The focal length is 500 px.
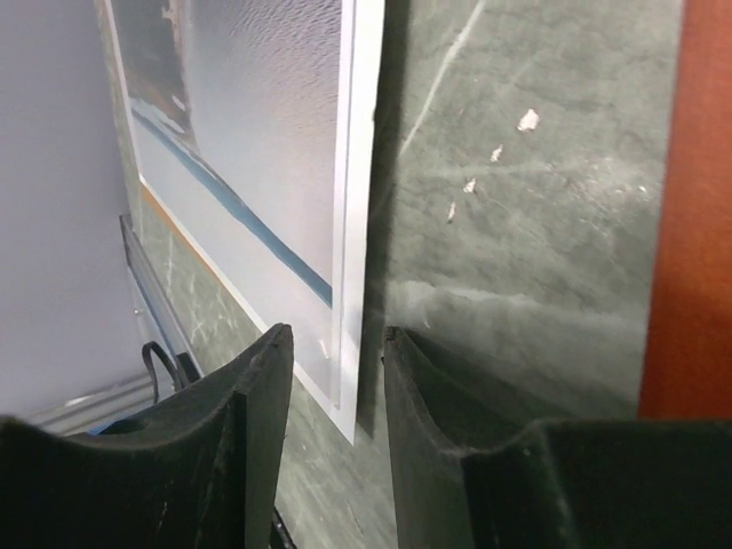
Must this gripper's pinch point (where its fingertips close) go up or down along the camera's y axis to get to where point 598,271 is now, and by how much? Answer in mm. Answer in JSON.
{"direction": "up", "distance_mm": 19}

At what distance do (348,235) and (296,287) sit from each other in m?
0.052

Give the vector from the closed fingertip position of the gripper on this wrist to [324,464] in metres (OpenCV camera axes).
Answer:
(-0.012, 0.074, 0.089)

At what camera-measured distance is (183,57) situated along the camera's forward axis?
9.08 inches

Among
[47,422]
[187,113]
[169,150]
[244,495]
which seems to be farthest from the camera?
[47,422]

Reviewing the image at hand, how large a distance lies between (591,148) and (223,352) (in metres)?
0.301

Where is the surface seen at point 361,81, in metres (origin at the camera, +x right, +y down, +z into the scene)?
(-0.001, -0.049, 0.126)

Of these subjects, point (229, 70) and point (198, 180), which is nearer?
point (229, 70)

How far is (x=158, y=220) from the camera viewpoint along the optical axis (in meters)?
0.402

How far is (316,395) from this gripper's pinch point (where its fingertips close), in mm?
71

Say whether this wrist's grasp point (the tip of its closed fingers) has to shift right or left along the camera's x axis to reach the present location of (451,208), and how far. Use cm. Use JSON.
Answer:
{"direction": "right", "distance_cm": 2.8}

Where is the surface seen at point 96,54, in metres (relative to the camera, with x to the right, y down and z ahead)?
(-0.236, -0.193, 0.426)

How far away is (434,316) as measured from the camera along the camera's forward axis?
5.25 inches

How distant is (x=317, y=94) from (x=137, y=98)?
24.1 cm

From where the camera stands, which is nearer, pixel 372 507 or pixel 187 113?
pixel 372 507

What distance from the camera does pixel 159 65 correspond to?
0.267 metres

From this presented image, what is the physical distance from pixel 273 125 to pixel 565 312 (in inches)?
4.70

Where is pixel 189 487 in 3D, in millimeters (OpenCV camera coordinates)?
(-20, 25, 57)

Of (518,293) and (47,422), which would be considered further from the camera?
(47,422)

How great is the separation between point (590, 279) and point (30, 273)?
0.598 m

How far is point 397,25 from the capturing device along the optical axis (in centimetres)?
11.4

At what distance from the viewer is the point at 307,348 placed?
8.02 inches

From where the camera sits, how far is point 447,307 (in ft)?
0.418

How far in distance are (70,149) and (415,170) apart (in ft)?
1.524

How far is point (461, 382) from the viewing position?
0.434 feet

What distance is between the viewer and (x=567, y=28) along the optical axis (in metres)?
0.082

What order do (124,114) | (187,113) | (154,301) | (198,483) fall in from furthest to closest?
(154,301)
(124,114)
(187,113)
(198,483)
